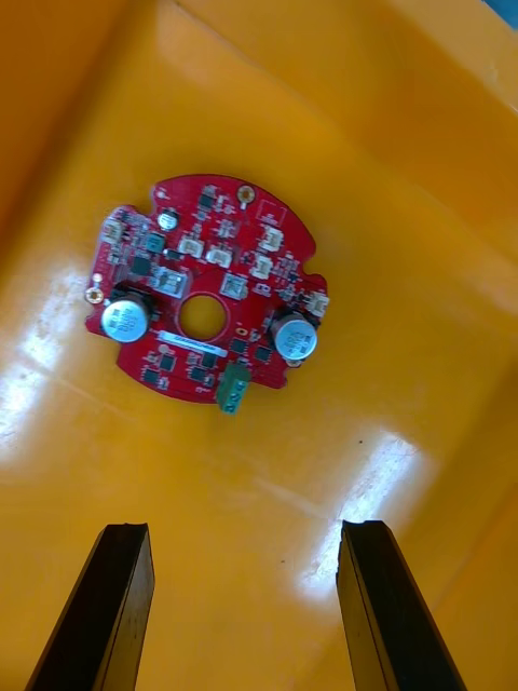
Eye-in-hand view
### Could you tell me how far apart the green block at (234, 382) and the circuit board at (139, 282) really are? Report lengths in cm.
around 5.3 centimeters

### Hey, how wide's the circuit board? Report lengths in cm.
around 8.9 centimeters

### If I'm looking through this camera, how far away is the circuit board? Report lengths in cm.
around 16.2 centimeters

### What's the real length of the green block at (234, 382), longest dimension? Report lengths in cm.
around 2.0 centimeters

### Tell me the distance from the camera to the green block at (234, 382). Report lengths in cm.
around 16.4 centimeters

